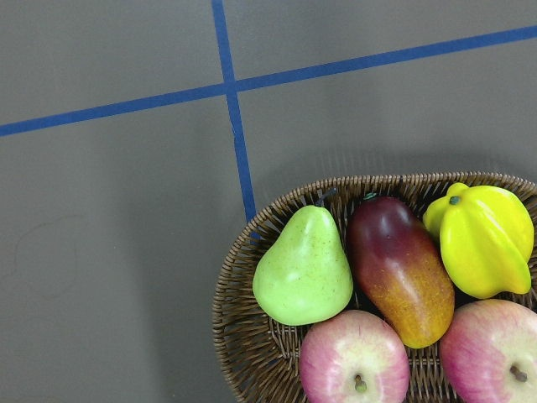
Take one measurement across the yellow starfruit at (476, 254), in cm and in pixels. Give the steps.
True size ≈ 8.1 cm
Opposite edges: (474, 296), (481, 185)
Size in the image = √((481 − 474)² + (296 − 185)²) = 111 px
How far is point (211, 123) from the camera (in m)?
0.35
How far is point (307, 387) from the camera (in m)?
0.29
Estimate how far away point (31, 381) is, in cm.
37.3
